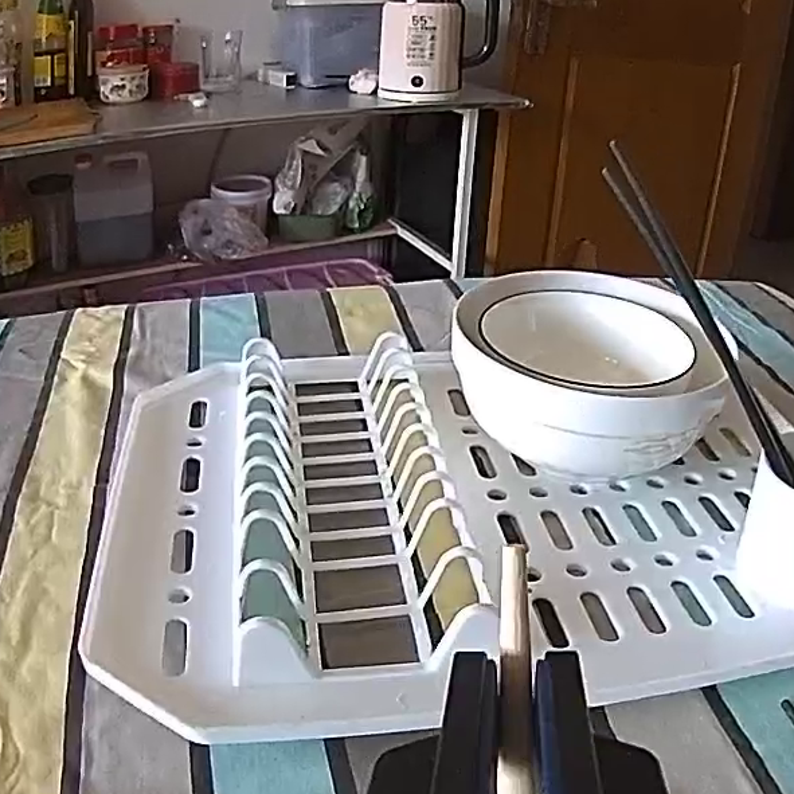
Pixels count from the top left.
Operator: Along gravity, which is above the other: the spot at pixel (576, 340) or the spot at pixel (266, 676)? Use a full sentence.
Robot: Of the spot at pixel (576, 340) and the spot at pixel (266, 676), the spot at pixel (576, 340) is higher.
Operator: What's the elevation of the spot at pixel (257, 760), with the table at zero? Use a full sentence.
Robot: Relative to the table, the height of the spot at pixel (257, 760) is 0.0 cm.
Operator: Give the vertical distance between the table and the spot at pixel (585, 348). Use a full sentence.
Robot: The spot at pixel (585, 348) is 5.4 cm above the table.
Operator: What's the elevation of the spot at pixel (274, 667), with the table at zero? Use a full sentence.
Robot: Relative to the table, the height of the spot at pixel (274, 667) is 2.1 cm.
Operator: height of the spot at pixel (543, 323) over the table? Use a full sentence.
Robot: Measured up from the table, the spot at pixel (543, 323) is at 6.5 cm.
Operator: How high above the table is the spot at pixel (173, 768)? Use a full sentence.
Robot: The spot at pixel (173, 768) is 0.0 cm above the table.
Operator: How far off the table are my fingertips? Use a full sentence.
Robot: The fingertips are 15.7 cm off the table.
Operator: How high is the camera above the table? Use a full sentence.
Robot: The camera is 25.8 cm above the table.
